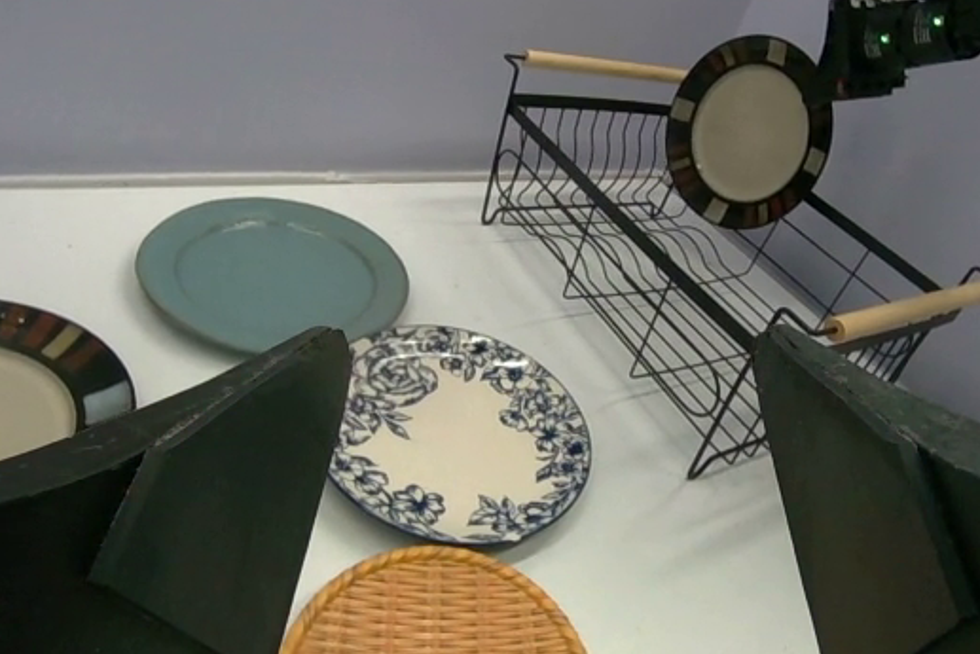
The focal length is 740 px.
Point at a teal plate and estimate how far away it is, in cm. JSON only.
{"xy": [253, 272], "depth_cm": 63.8}
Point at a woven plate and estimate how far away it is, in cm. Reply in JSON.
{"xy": [433, 622], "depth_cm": 43.2}
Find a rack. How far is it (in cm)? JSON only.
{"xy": [677, 330], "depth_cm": 79.0}
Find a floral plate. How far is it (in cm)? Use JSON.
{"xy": [463, 448], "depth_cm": 55.7}
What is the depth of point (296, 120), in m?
0.788
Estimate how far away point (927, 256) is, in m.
0.886
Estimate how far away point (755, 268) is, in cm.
99.3
